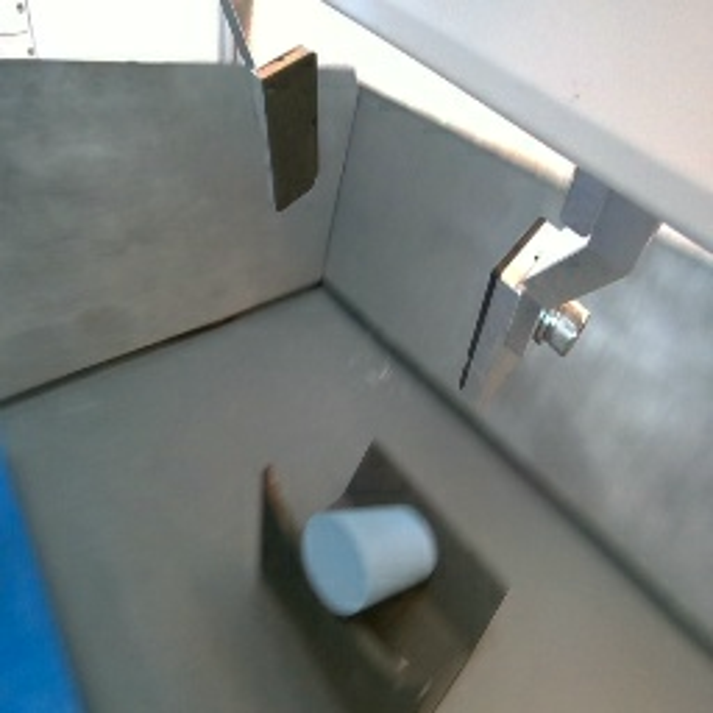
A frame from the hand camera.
Question: Estimate the distance that separates point x=160, y=580 and point x=238, y=112.
A: 37.4cm B: 21.4cm
Answer: A

Question: What's the range from the camera to point x=37, y=683?
A: 12.5cm B: 18.7cm
Answer: B

Question: What's the camera's distance to point x=238, y=112?
A: 98.0cm B: 48.2cm
Answer: B

Question: Find which of point x=544, y=93 and point x=171, y=254 lies farther from the camera.
A: point x=171, y=254 B: point x=544, y=93
Answer: A

